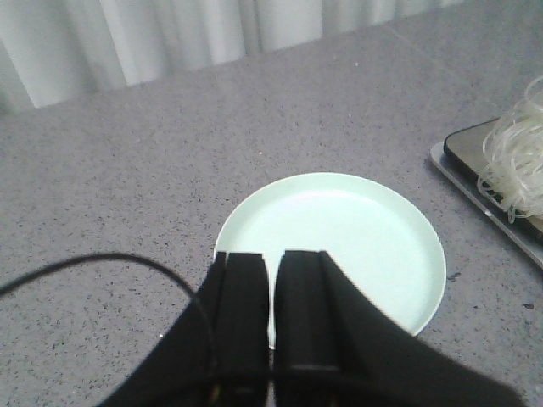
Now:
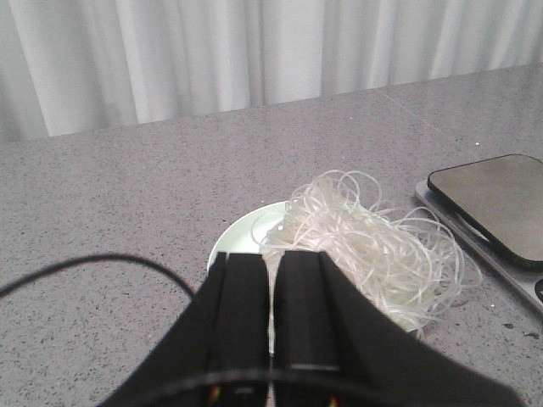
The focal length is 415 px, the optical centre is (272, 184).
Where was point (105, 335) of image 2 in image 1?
[116, 337]
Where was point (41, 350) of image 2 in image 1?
[54, 356]
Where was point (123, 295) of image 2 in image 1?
[130, 291]
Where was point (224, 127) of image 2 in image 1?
[219, 85]
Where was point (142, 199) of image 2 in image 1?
[139, 179]
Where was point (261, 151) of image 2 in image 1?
[261, 112]
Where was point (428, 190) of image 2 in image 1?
[444, 155]
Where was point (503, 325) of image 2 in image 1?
[523, 305]
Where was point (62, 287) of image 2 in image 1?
[67, 286]
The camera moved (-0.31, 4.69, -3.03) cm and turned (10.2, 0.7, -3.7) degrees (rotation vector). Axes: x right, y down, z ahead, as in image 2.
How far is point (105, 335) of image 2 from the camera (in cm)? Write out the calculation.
In image 1: (116, 337)
Lens distortion: small
Without the rotation = (116, 337) rotated by (-10.2, -0.7, 3.7) degrees = (83, 417)
Parallax in y = 417 - 335 = 82 px
Pixels from centre = 417 - 184 = 233 px
Depth = (focal length * move down - pixels from centre * move ahead) / parallax = (415 * 4.69 - 233 * (-3.03)) / 82 = (1946.35 - (-705.99)) / 82 = 2652.34 / 82 = 32.3 cm
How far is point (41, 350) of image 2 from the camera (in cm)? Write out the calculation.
In image 1: (54, 356)
Lens distortion: small
Without the rotation = (54, 356) rotated by (-10.2, -0.7, 3.7) degrees = (12, 435)
Parallax in y = 435 - 350 = 85 px
Pixels from centre = 435 - 184 = 251 px
Depth = (focal length * move down - pixels from centre * move ahead) / parallax = (415 * 4.69 - 251 * (-3.03)) / 85 = (1946.35 - (-760.53)) / 85 = 2706.88 / 85 = 31.8 cm
